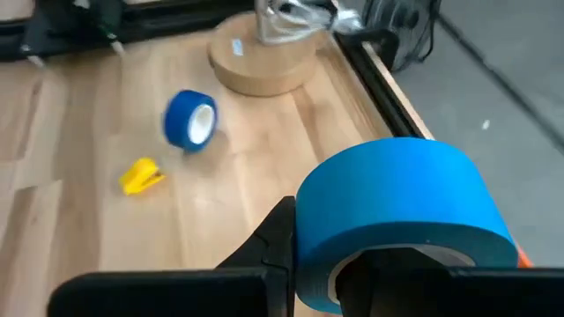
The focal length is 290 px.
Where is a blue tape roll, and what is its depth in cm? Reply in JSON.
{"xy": [190, 114], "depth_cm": 27.1}
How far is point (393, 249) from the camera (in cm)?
6.7
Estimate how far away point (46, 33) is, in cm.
39.0
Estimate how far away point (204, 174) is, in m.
0.302
